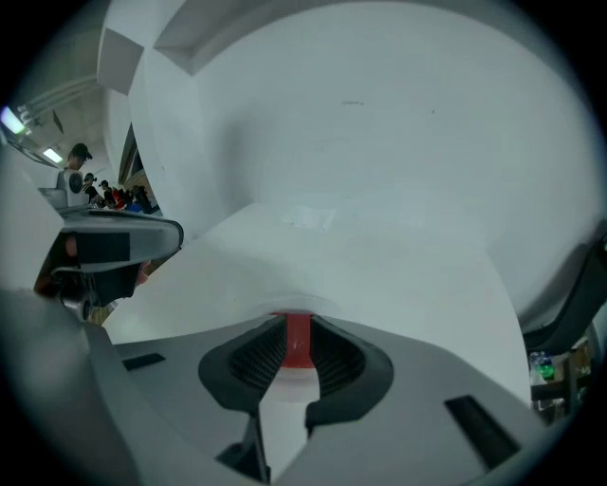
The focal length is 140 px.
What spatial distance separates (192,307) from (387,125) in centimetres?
51.7

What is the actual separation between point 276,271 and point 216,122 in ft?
1.838

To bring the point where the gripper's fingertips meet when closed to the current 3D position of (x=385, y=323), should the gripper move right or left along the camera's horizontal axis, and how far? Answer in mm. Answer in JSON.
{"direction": "right", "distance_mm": 120}

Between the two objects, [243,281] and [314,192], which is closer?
[243,281]

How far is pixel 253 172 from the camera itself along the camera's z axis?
445mm

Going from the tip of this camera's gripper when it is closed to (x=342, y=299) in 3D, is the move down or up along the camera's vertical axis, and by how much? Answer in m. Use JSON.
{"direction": "down", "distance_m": 0.031}

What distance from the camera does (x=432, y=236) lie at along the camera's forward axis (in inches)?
11.39

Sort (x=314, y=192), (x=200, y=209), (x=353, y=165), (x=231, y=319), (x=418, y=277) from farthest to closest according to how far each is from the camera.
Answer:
(x=200, y=209), (x=314, y=192), (x=353, y=165), (x=418, y=277), (x=231, y=319)

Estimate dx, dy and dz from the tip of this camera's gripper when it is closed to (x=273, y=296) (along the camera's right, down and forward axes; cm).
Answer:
(-4.1, 3.2, 11.1)

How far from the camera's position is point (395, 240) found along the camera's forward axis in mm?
289

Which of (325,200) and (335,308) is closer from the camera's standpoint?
(335,308)

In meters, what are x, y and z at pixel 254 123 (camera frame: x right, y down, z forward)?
(-0.143, -0.350, 0.337)

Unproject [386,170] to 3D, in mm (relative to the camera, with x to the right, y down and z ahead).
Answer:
(190, -167, 282)

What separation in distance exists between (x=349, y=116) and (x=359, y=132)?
4.3cm

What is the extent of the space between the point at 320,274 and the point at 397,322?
5.57 inches

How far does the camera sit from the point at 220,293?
224 mm

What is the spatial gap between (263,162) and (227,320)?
1.418 ft

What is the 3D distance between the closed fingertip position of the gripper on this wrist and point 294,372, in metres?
0.093

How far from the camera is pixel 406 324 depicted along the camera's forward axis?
0.525 ft

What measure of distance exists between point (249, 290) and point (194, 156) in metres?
0.603

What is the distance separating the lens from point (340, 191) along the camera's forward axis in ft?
1.194

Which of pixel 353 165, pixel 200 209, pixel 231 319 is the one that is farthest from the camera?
pixel 200 209

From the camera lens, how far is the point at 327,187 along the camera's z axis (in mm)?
373

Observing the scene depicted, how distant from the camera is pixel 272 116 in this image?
0.307 m

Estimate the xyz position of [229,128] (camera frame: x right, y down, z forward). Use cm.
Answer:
(-25.1, -38.6, 37.4)

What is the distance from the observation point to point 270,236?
1.104 ft

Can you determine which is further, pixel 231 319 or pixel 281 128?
pixel 281 128
